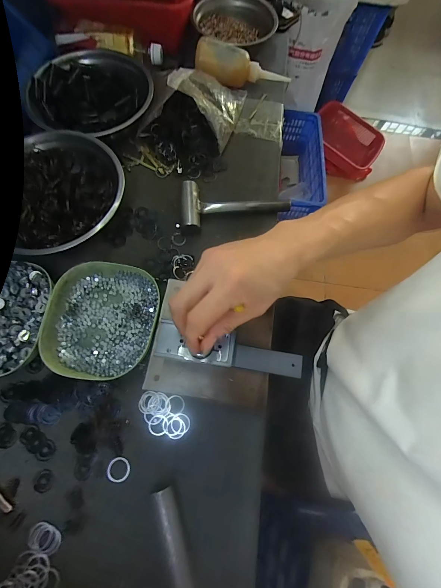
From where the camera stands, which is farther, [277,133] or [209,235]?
[277,133]

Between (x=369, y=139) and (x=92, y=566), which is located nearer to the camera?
(x=92, y=566)

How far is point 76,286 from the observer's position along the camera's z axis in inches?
15.37

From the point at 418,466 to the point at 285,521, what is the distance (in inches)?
24.24

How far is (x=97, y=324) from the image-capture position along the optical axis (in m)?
0.38

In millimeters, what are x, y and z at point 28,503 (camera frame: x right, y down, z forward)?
(-213, 232, 309)

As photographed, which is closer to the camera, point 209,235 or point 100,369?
point 100,369

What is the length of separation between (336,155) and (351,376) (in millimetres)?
1314

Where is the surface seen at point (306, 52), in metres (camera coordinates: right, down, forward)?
(0.313, -0.883, 1.020)

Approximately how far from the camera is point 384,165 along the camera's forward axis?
1.71 meters

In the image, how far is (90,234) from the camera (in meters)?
0.37

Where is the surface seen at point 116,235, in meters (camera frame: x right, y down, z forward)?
(-0.160, -0.089, 0.428)

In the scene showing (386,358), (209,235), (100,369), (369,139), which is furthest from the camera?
(369,139)

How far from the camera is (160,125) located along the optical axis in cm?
46.2

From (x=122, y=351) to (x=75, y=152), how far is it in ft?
1.04

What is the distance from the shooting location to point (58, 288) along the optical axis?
1.217 feet

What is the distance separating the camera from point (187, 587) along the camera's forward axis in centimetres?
27.7

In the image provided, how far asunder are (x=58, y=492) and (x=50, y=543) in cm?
4.7

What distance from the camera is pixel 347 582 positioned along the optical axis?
408 millimetres

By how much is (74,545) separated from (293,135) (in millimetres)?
1528

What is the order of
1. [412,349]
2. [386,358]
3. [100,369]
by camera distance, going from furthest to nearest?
[100,369]
[386,358]
[412,349]

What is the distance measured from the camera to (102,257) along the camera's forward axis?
0.41 meters

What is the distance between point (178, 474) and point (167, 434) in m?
0.04
